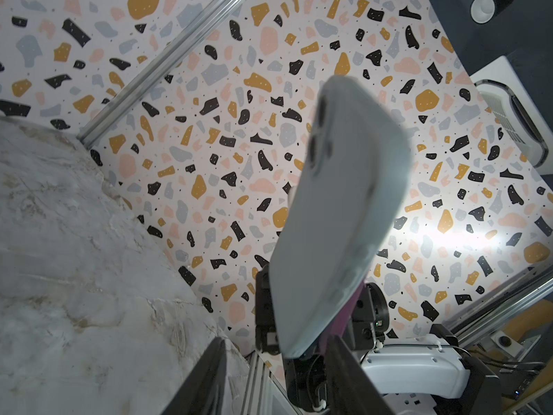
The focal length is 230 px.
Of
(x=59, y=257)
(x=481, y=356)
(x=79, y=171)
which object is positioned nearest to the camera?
(x=59, y=257)

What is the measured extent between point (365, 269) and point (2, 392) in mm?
370

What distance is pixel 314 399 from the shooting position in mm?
252

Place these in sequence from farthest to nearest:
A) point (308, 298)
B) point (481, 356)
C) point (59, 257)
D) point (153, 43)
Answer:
point (481, 356) > point (153, 43) > point (59, 257) > point (308, 298)

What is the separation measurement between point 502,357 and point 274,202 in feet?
2.334

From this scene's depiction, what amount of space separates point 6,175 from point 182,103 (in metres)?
0.390

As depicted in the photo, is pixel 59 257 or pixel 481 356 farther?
pixel 481 356

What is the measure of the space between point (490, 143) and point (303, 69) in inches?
21.99

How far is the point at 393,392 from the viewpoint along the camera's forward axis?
0.286 metres

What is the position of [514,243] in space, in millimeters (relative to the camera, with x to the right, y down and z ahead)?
(672, 95, 654)

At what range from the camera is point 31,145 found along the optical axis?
1.486 feet

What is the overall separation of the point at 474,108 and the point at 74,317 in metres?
0.995

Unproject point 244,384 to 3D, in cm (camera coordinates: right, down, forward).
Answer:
(-7.6, 40.0, 54.3)

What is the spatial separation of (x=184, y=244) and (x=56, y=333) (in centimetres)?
38.0

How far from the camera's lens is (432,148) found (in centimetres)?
66.8

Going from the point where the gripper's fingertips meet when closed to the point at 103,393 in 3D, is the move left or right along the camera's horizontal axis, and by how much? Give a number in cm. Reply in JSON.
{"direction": "left", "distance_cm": 22.7}

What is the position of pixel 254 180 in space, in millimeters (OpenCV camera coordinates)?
(-62, -69, 665)

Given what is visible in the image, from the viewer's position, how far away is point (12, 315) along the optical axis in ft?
0.880

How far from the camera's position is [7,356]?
24.2 centimetres

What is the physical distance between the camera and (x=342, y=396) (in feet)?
0.233

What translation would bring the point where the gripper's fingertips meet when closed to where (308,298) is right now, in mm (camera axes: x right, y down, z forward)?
(17, -13, 22)

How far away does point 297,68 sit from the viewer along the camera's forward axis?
646 millimetres

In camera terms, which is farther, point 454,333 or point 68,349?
point 454,333

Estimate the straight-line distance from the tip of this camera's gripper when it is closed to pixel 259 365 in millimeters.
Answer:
670

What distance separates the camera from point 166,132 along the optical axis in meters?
0.651

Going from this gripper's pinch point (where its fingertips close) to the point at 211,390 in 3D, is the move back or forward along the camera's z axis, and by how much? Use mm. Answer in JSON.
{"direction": "back", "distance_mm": 23}

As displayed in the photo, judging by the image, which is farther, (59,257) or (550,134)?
(550,134)
